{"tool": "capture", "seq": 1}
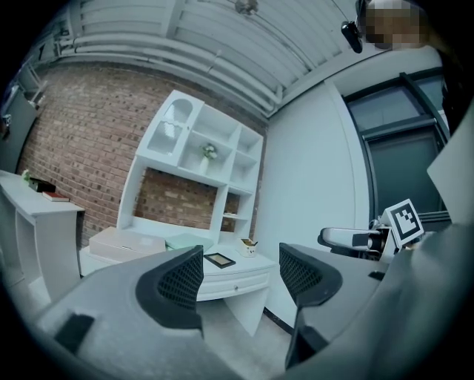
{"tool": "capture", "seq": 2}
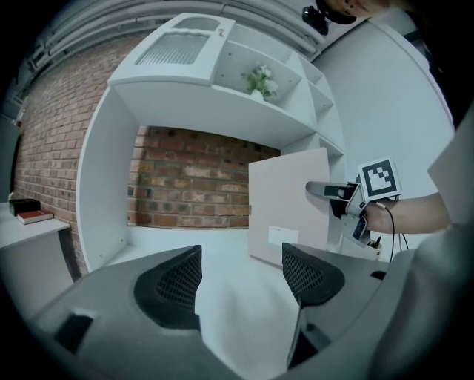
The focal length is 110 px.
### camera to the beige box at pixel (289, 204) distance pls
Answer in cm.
It's 27.9 cm away.

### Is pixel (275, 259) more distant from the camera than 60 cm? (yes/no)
no

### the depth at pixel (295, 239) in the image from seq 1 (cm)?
Pixel (295, 239) in the image from seq 1 sits about 89.4 cm away.

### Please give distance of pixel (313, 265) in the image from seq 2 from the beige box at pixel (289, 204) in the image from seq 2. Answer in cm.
The distance is about 24.5 cm.

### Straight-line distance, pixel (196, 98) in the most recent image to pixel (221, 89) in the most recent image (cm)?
approx 7.8 cm

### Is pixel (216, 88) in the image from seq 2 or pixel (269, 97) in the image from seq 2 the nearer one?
Pixel (216, 88) in the image from seq 2, it seems.

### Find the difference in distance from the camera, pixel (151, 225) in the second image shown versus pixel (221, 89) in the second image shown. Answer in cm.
It's 18.9 cm farther away.

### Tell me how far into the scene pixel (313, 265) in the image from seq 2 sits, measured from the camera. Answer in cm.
It's about 5.0 cm away.

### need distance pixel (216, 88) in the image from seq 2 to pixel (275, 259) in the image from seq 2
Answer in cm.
Looks like 50.1 cm.

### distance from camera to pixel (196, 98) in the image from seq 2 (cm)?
The depth is 25.5 cm.

